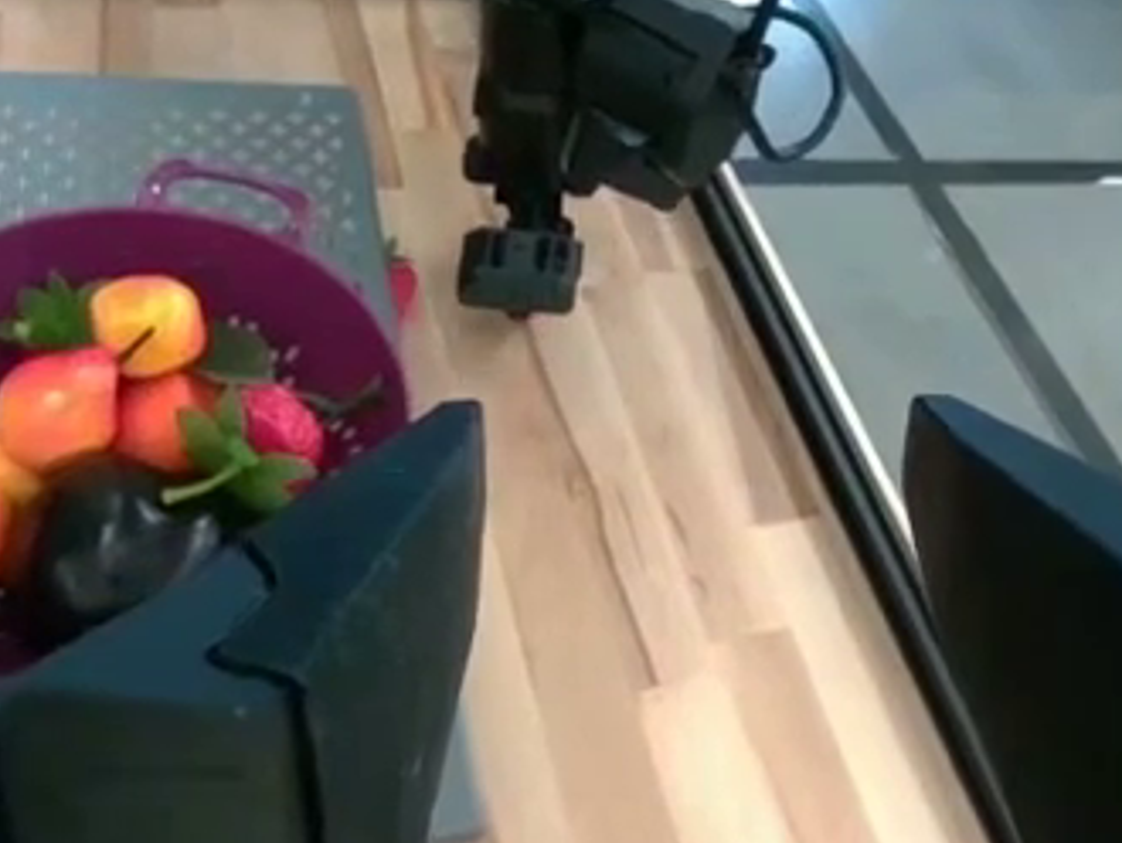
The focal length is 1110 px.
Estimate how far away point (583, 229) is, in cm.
68.2
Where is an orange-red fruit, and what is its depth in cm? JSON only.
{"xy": [52, 416], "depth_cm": 29.1}
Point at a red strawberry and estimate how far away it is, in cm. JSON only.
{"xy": [287, 429], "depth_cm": 29.3}
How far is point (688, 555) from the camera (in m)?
0.546
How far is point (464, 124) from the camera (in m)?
0.718
